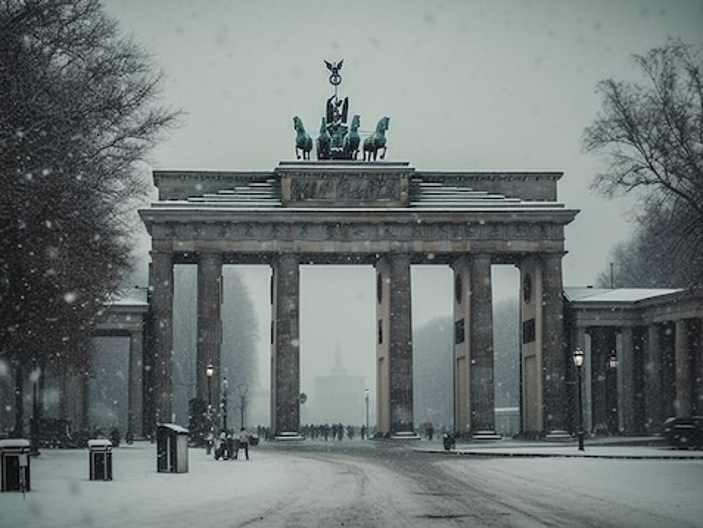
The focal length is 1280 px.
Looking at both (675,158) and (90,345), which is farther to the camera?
(90,345)

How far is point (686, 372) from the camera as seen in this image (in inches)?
2782

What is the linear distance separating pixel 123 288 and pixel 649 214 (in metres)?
31.2

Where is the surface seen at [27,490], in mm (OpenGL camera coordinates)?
(-6103, -4258, -23957)

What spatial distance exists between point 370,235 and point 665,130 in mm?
28869

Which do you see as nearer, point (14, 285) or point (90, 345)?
point (14, 285)

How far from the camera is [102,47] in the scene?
4065 cm

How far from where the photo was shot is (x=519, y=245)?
7744 cm

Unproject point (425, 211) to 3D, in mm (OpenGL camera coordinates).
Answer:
(4397, 3123, -76403)

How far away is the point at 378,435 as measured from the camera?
260ft

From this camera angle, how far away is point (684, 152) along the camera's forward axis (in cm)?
5062

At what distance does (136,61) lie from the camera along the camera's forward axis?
42067 mm

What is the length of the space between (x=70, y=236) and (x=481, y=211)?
41.4m

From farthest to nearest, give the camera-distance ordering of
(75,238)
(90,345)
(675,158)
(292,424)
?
(292,424) > (90,345) > (675,158) > (75,238)

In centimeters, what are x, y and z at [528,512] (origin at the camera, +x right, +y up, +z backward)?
(260, -365, -1883)

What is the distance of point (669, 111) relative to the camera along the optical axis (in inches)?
1975

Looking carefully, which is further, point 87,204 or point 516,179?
point 516,179

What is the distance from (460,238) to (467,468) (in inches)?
1618

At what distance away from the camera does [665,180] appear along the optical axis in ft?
168

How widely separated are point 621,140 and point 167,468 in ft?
86.0

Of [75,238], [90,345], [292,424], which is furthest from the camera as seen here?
[292,424]

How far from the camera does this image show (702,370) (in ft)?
233

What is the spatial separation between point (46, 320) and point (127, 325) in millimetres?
31800
